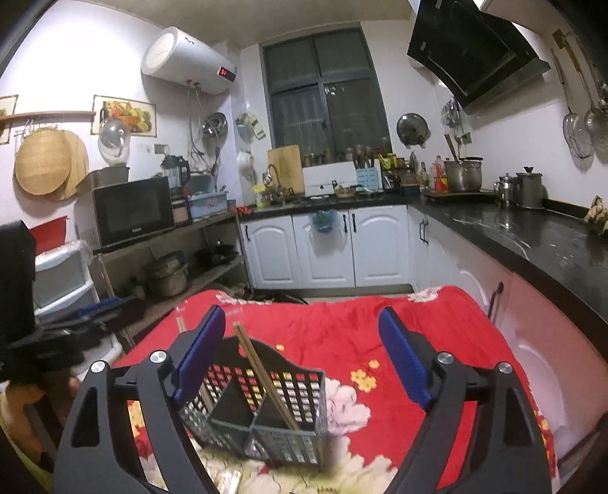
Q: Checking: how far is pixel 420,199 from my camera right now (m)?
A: 1.229
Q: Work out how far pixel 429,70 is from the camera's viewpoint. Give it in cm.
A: 148.3
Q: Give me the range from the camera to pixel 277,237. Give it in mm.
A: 1756
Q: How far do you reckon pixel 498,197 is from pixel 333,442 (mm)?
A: 1222
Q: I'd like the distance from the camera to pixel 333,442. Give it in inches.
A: 8.5
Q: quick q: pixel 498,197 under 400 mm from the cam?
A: no
